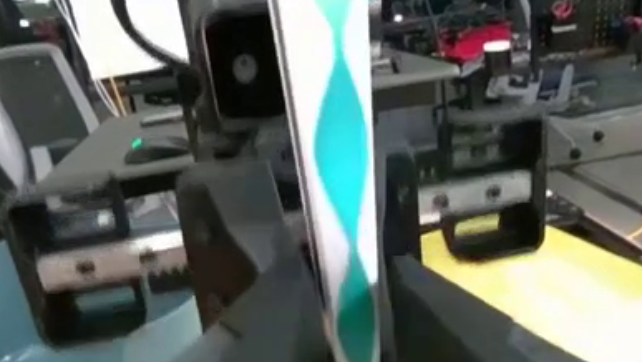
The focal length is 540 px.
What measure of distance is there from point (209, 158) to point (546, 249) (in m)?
0.43

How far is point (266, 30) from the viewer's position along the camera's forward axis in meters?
0.19

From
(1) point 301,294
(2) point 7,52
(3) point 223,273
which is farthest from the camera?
(2) point 7,52

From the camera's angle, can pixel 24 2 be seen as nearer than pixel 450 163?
No

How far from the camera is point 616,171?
299.9cm

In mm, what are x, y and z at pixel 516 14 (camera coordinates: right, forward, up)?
(833, 2301, 711)

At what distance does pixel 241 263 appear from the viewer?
150mm

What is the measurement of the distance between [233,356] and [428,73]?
975 millimetres

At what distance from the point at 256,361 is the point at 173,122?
3.998 feet

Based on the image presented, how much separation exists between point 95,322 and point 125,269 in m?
0.03

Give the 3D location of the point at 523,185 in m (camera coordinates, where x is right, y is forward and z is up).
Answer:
(0.074, 0.198, -0.002)

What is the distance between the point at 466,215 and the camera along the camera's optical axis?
0.666ft

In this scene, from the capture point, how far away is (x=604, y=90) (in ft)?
11.34

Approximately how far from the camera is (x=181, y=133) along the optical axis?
3.579 ft

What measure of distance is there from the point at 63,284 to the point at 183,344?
205 mm

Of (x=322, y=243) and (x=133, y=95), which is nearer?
(x=322, y=243)

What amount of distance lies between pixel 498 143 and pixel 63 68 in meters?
1.91

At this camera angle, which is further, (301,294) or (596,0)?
(596,0)

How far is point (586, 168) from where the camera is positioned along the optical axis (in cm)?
311.8

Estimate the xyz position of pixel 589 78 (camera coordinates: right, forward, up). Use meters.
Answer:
(1.706, 3.435, 0.649)

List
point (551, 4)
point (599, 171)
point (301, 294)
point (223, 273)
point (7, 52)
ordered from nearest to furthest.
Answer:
point (301, 294), point (223, 273), point (7, 52), point (551, 4), point (599, 171)

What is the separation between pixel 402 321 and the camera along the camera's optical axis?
3.73 inches

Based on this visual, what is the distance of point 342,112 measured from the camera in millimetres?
88
